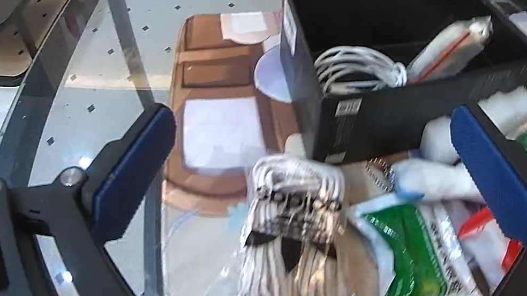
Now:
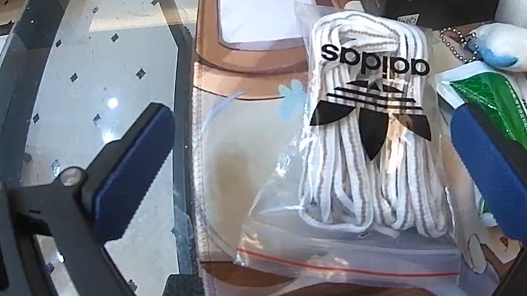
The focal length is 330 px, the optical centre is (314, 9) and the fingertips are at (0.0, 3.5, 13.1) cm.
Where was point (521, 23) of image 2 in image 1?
[437, 158]
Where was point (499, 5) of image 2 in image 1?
[422, 139]
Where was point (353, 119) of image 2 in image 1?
[277, 243]
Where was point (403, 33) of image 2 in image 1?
[324, 176]
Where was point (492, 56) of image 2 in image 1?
[403, 192]
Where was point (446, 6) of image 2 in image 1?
[374, 140]
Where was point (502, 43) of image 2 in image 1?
[411, 182]
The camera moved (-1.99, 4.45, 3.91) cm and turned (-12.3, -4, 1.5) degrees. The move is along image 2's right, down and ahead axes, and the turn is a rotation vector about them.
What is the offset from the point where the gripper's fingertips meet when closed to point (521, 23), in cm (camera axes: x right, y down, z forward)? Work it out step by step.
Same point in image 1: (437, 158)
Lens distortion: too large to triangulate
Estimated depth ~ 15.6 cm
Right of the camera ~ 11.4 cm
Down from the camera ~ 0.8 cm
From the fingertips = (right, down, depth) - fingertips = (11.4, 0.8, 15.6) - (0.0, 3.5, 13.1) = (11.4, -2.7, 2.5) cm
Is that point where the fingertips would close? no
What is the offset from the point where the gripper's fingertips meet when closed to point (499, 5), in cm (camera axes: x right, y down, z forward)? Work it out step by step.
Same point in image 1: (422, 139)
Lens distortion: too large to triangulate
Estimated depth ~ 17.3 cm
Right of the camera ~ 10.9 cm
Down from the camera ~ -0.3 cm
From the fingertips = (right, down, depth) - fingertips = (10.9, -0.3, 17.3) - (0.0, 3.5, 13.1) = (10.9, -3.8, 4.2) cm
Is that point where the fingertips would close? no
